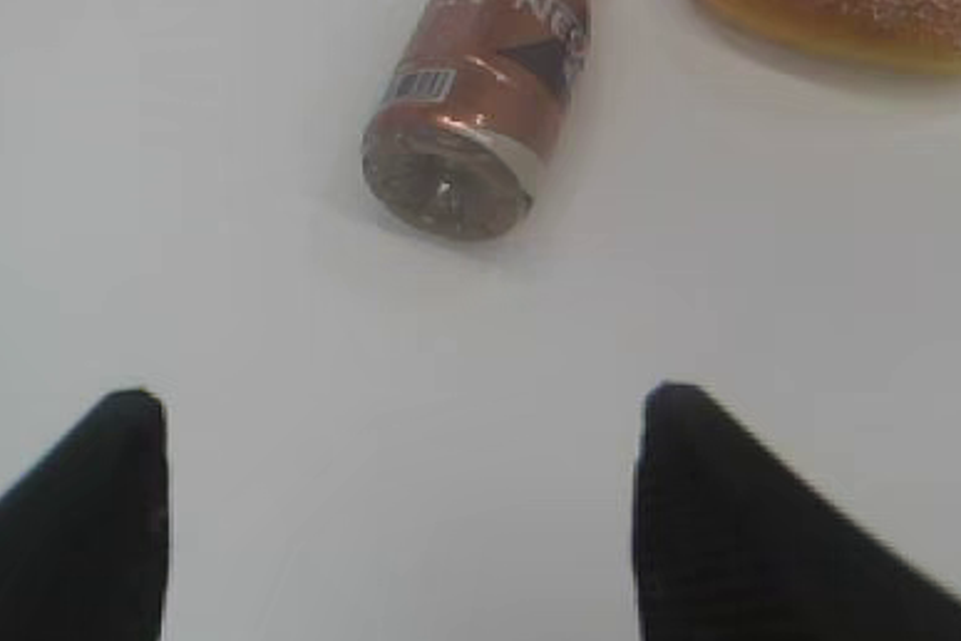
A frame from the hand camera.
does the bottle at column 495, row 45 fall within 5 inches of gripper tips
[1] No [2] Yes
1
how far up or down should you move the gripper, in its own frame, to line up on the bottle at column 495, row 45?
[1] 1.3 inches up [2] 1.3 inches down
2
